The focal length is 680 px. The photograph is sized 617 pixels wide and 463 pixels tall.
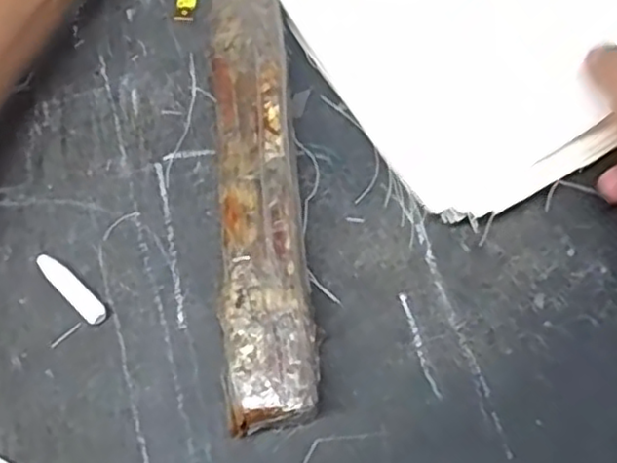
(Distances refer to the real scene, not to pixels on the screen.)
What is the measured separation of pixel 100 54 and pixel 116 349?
0.197 metres

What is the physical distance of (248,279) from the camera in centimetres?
32.1

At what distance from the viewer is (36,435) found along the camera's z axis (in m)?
0.321

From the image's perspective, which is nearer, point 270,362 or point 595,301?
point 270,362

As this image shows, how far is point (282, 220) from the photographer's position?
1.095ft

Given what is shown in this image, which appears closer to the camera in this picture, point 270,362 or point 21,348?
point 270,362

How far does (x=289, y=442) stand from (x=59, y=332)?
0.130 metres

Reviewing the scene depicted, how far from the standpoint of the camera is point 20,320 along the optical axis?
0.347 meters

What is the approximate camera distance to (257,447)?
12.44 inches

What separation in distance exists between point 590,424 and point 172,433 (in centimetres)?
19.2

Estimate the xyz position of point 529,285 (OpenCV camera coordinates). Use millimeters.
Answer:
(110, 27, 348)

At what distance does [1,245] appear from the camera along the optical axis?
1.197 feet

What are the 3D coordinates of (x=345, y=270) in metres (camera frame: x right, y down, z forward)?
(0.019, 0.020, 0.353)

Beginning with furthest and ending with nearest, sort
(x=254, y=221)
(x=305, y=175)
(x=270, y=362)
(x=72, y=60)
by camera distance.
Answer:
(x=72, y=60), (x=305, y=175), (x=254, y=221), (x=270, y=362)

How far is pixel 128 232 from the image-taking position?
36.7cm

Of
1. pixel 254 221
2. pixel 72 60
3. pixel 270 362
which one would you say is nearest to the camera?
pixel 270 362

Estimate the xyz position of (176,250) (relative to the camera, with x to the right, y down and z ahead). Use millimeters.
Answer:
(-71, 10, 361)

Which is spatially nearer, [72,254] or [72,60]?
[72,254]

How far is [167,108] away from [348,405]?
203 millimetres

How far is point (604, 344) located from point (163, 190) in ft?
0.782

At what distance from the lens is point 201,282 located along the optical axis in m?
0.353

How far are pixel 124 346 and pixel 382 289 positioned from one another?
13.4 centimetres

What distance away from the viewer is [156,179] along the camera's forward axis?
0.381 m
